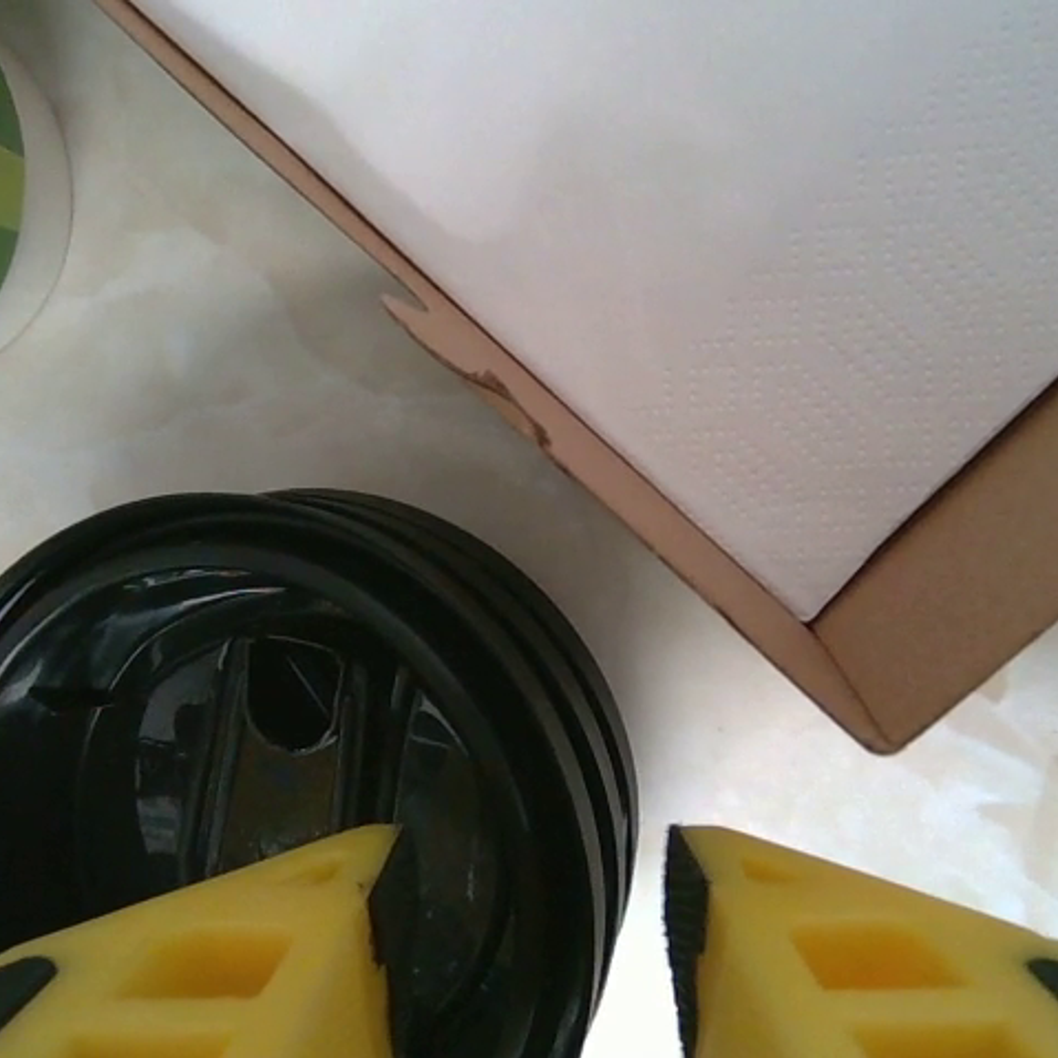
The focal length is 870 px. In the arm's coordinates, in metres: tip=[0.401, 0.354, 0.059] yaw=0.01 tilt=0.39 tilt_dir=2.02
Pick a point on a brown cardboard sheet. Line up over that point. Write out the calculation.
Brown cardboard sheet: pixel (1023, 531)
Going straight down, the gripper lands at: (543, 867)
Offset right in the picture ≈ 0.048 m
Offset up in the picture ≈ 0.037 m
Picture right, in the arm's axes = (cos(yaw), sin(yaw)) = (cos(0.01), sin(0.01)) = (1.000, 0.010)
Picture up, in the arm's axes = (-sin(yaw), cos(yaw)) = (-0.010, 1.000)
Move = offset right × picture right + offset up × picture up = 0.048 × (1.000, 0.010) + 0.037 × (-0.010, 1.000) = (0.048, 0.037) m
New position = tip + move = (0.401, 0.354) + (0.048, 0.037) = (0.449, 0.391) m
Distance to move = √(0.048² + 0.037²) = 0.061 m
Lined up to begin with (within 0.02 m)? 0.061 ≥ 0.02, so no
